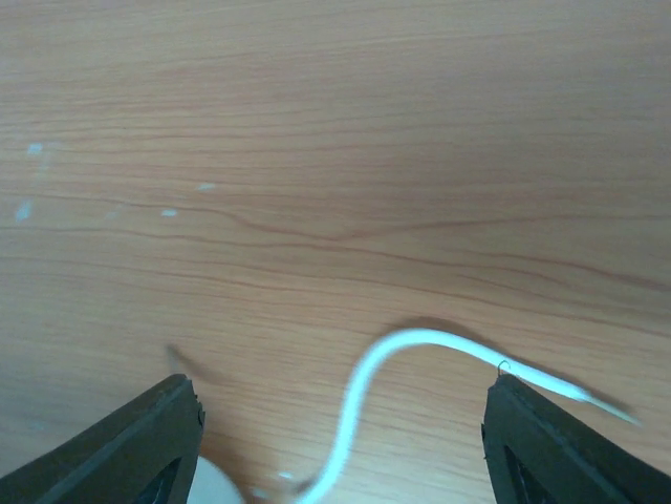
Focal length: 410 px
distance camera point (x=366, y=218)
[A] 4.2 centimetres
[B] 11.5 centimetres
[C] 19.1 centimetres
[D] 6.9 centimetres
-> C
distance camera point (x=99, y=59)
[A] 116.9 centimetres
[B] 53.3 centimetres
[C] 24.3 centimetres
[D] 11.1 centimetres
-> C
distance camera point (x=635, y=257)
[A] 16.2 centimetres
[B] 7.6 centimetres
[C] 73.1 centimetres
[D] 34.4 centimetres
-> A
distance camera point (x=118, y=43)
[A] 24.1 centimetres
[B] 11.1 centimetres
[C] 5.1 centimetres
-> A
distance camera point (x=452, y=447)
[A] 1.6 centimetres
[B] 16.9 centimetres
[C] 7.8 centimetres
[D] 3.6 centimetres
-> B
